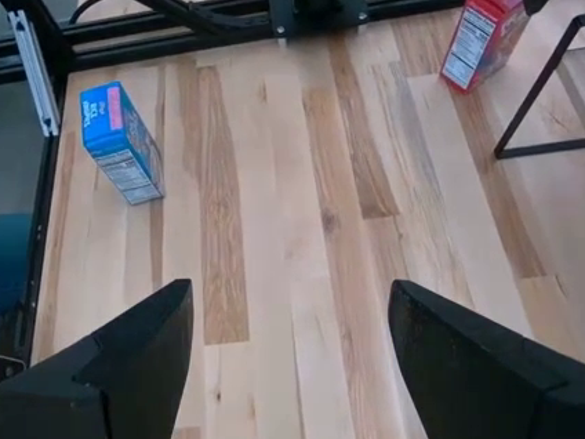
Prompt: Pixel (269, 196) is it farther from camera than pixel (407, 36)? True or false?
Response: false

Prompt: Which is farther from the spot the photo was taken from, pixel (93, 182) or pixel (547, 276)?
Response: pixel (93, 182)

Prompt: Is it the case that pixel (170, 412) is closer to the camera than pixel (326, 191)? True or false?
Response: true

Prompt: Any idea how far pixel (407, 36) is from pixel (480, 177)?
Response: around 22.6 cm

Prompt: What is the distance between the camera and pixel (480, 177)?
Response: around 50.7 cm

